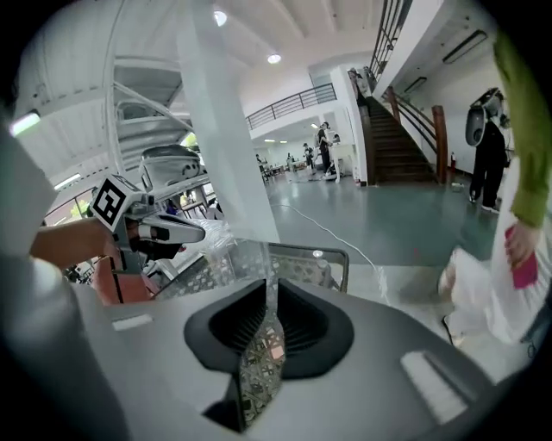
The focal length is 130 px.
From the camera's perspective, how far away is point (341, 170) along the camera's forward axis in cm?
309.9

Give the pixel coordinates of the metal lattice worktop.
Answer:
(216, 274)

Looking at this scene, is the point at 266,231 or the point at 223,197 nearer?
the point at 223,197

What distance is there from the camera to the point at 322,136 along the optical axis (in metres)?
3.310

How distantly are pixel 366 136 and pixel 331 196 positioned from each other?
1.136 meters

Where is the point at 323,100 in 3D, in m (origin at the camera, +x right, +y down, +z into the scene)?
(2.064, -4.904, 4.164)

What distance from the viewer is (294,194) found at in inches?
102.47

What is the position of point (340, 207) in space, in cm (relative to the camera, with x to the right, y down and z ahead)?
(85.4, -13.7, 158.6)

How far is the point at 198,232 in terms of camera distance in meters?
0.208

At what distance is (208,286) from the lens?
49.5 centimetres

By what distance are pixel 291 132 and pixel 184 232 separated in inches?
283.93

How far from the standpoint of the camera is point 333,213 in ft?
4.915

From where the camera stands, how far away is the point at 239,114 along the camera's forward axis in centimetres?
67.1

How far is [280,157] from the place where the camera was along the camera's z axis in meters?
6.145

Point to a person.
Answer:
[521,171]

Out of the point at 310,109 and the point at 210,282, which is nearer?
the point at 210,282

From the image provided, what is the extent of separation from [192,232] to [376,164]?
9.481ft

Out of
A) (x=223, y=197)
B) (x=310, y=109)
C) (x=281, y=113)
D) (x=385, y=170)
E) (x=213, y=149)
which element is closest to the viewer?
(x=213, y=149)

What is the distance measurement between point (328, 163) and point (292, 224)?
291.9cm
